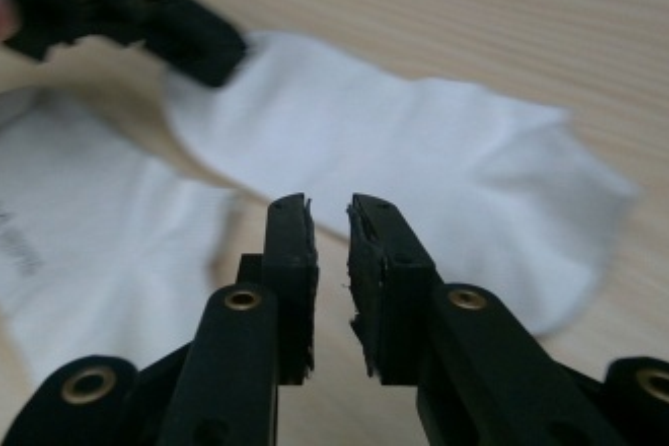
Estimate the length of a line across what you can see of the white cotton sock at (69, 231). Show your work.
Actual size ~ 8.9 cm
Edges: (10, 331), (124, 139)
Size in the image = sqrt((124 - 10)**2 + (331 - 139)**2) = 223 px
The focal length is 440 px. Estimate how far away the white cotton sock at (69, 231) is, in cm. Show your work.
Distance = focal length * actual size / size in the image = 440 * 8.9 / 223 = 17.6 cm
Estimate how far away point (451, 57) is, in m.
0.199
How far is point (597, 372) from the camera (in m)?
0.120
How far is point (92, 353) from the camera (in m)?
0.148
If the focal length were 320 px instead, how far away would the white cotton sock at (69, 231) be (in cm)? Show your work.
Distance = focal length * actual size / size in the image = 320 * 8.9 / 223 = 12.8 cm
